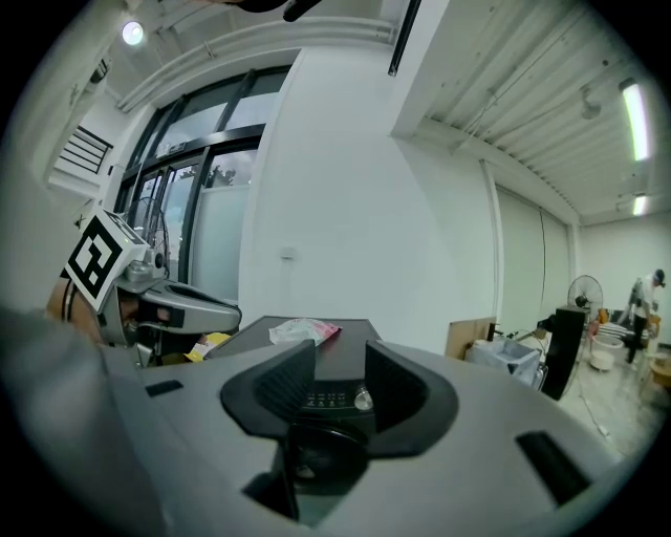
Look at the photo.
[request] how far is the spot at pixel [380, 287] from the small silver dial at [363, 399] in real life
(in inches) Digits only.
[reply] 33.8
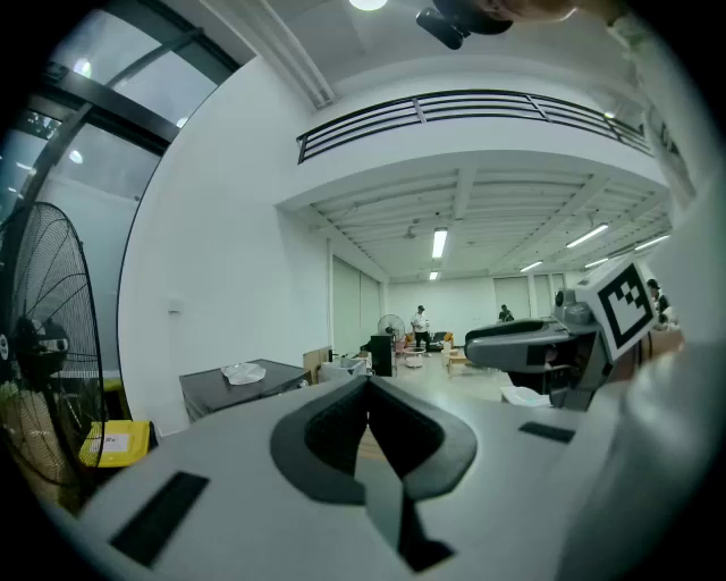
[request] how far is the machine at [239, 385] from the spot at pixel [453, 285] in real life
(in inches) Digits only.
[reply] 236.8
